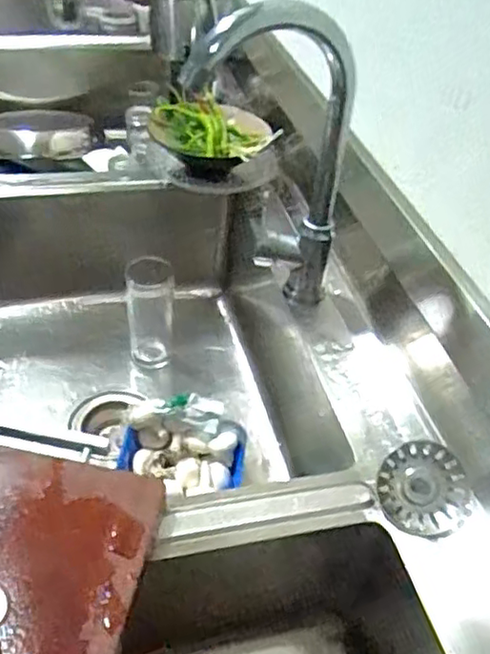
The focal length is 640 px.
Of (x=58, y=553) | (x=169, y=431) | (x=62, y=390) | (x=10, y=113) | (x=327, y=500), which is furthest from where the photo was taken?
(x=10, y=113)

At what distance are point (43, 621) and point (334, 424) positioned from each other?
497mm

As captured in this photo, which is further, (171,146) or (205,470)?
(171,146)

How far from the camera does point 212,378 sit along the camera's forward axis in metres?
0.859

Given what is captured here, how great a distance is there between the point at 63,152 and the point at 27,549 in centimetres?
86.3

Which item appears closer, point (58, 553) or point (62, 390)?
point (58, 553)

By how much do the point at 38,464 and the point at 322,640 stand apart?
0.326 meters

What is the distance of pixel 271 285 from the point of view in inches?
39.54

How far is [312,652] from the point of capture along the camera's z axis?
0.613 m

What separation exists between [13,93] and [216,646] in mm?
1157

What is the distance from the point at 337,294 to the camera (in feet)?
2.406

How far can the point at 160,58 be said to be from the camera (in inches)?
50.42

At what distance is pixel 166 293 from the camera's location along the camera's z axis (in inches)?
38.09

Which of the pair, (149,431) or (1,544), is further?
(149,431)

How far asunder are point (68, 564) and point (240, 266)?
0.616 metres

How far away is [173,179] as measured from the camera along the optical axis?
2.946 feet

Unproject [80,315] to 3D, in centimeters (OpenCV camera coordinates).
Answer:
(-23.9, -1.7, 93.3)

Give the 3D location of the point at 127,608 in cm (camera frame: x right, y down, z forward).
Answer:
(-7.9, 18.9, 42.9)

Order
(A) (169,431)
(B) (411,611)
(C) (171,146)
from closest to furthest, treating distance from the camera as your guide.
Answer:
(B) (411,611) → (A) (169,431) → (C) (171,146)

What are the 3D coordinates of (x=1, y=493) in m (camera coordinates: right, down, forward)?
(-0.184, 0.126, 0.483)

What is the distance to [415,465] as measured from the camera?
535 mm

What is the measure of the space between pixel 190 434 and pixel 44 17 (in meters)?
1.260

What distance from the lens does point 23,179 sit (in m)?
0.870
